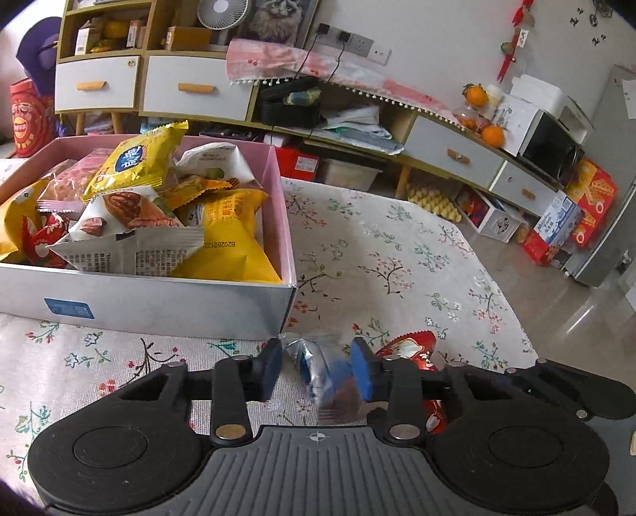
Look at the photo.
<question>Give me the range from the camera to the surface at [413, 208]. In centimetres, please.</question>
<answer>It's about 38 centimetres away.</answer>
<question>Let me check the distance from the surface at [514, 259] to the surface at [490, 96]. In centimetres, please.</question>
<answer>Estimated: 81 centimetres.</answer>
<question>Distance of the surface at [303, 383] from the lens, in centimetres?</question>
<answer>Somewhere near 16 centimetres.</answer>
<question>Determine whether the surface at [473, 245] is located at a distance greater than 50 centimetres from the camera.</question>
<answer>yes</answer>
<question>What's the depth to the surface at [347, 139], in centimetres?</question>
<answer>I'd estimate 92 centimetres.</answer>
